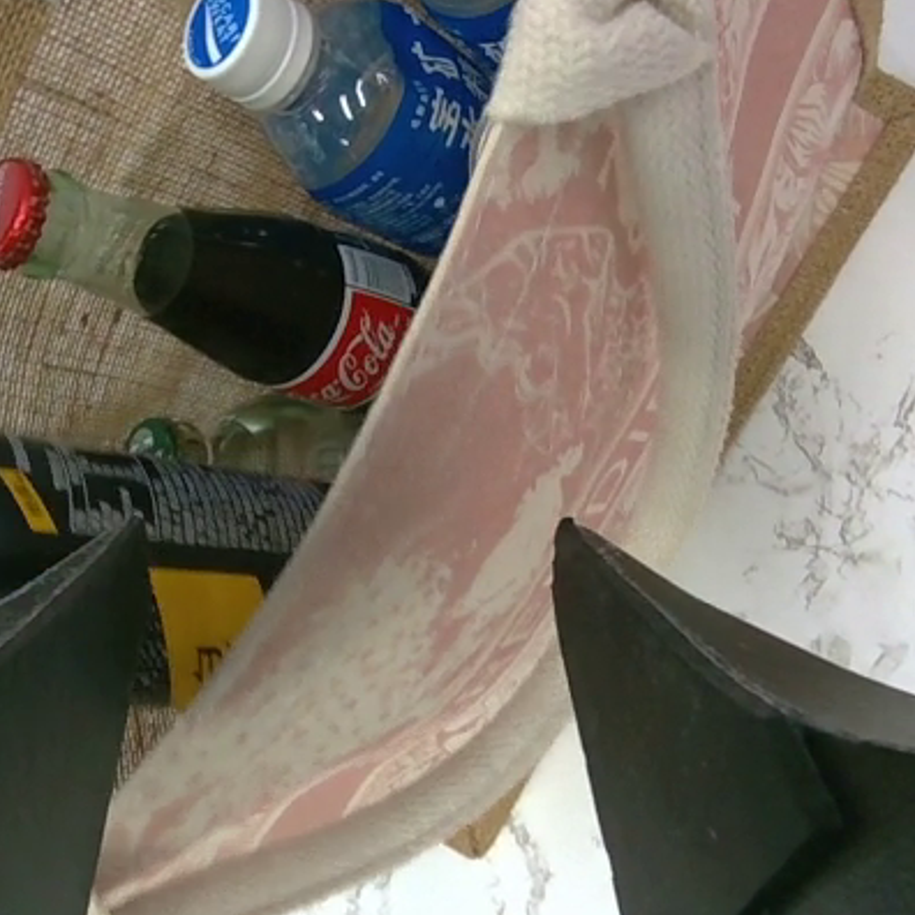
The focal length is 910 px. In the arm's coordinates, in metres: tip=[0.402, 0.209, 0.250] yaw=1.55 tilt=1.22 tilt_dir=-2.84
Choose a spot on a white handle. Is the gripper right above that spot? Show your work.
White handle: pixel (606, 3)
Where the gripper would land: (349, 546)
Offset right in the picture ≈ 0.058 m
Offset up in the picture ≈ 0.065 m
Picture right, in the arm's axes = (cos(yaw), sin(yaw)) = (cos(1.55), sin(1.55)) = (0.021, 1.000)
Picture up, in the arm's axes = (-sin(yaw), cos(yaw)) = (-1.000, 0.021)
Move = offset right × picture right + offset up × picture up = 0.058 × (0.021, 1.000) + 0.065 × (-1.000, 0.021) = (-0.064, 0.059) m
Target = tip + move = (0.402, 0.209) + (-0.064, 0.059) = (0.338, 0.268) m
Distance to move = √((-0.064)² + 0.059²) = 0.087 m
Lined up (within 0.02 m)? 0.087 ≥ 0.02, so no
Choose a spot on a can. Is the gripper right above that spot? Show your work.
Can: pixel (68, 523)
Where the gripper would land: (349, 546)
Offset right in the picture ≈ -0.054 m
Offset up in the picture ≈ 0.007 m
Picture right, in the arm's axes = (cos(yaw), sin(yaw)) = (cos(1.55), sin(1.55)) = (0.021, 1.000)
Picture up, in the arm's axes = (-sin(yaw), cos(yaw)) = (-1.000, 0.021)
Move = offset right × picture right + offset up × picture up = -0.054 × (0.021, 1.000) + 0.007 × (-1.000, 0.021) = (-0.008, -0.054) m
Target = tip + move = (0.402, 0.209) + (-0.008, -0.054) = (0.394, 0.155) m
Distance to move = √((-0.008)² + (-0.054)²) = 0.055 m
Lined up (within 0.02 m)? 0.055 ≥ 0.02, so no
